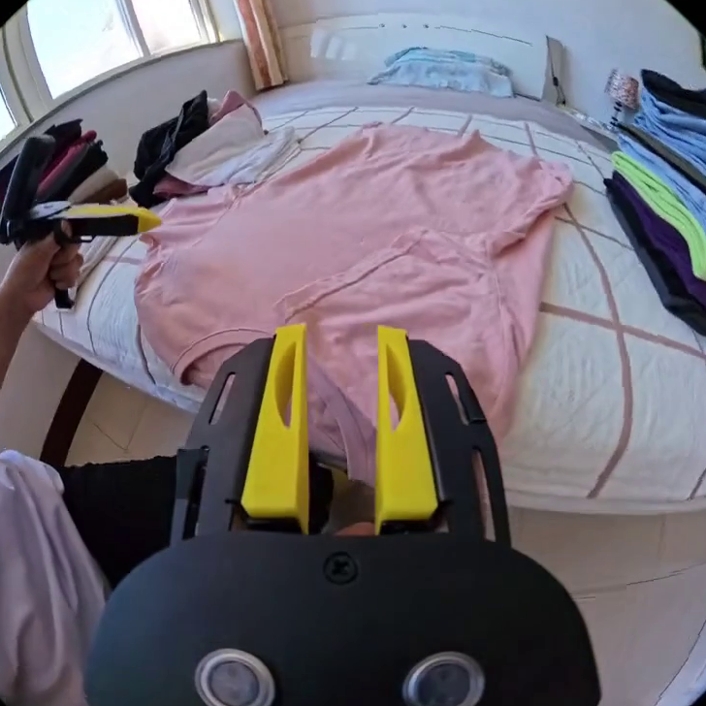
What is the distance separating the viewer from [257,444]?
0.231ft

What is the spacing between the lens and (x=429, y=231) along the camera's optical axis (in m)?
0.286

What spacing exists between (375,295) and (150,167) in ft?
1.830

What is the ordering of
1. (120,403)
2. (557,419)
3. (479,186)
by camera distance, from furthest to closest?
(120,403)
(479,186)
(557,419)

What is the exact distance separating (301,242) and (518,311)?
9.63 inches

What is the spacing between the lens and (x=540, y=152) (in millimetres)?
463

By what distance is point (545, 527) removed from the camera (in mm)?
582

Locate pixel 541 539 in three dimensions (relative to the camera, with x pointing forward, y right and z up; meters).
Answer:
(0.567, 0.559, -0.537)

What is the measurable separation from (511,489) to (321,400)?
20.3 centimetres

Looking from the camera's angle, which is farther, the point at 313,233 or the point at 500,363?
the point at 313,233

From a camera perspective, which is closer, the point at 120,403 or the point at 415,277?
the point at 415,277

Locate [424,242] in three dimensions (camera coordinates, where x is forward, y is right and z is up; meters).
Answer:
(0.274, 0.076, 0.118)

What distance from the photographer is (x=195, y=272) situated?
30.2cm

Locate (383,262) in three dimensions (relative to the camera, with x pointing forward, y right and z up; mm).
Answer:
(270, 31, 93)

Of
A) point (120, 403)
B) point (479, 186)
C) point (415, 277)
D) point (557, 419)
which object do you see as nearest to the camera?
point (557, 419)

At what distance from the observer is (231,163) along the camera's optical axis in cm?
44.3

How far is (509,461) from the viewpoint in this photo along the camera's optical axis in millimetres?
205

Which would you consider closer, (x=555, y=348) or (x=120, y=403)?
(x=555, y=348)

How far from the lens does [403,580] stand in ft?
0.133

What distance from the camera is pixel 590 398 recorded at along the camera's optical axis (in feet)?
0.614

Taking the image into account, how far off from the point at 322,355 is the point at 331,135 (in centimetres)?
62.3

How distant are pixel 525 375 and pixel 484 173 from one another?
38.4 centimetres

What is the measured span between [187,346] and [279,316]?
4.56 inches
